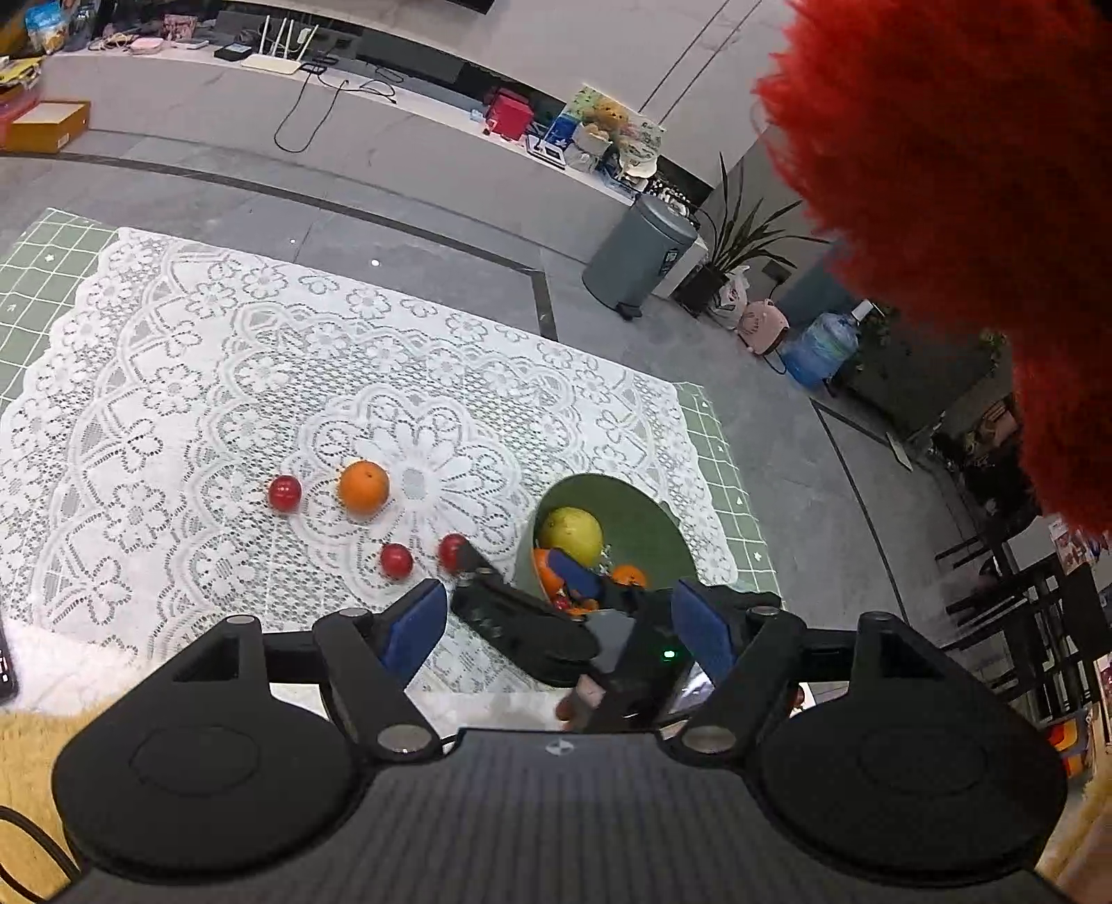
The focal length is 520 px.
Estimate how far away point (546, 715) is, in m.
0.439
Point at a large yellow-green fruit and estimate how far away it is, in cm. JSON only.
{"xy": [569, 528], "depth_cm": 49.9}
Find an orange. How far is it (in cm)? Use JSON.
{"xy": [365, 485], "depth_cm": 43.8}
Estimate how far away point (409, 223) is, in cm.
153.5
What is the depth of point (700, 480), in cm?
77.1
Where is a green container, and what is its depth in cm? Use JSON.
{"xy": [643, 535], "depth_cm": 56.6}
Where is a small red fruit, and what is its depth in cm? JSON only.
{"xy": [283, 491], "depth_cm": 40.4}
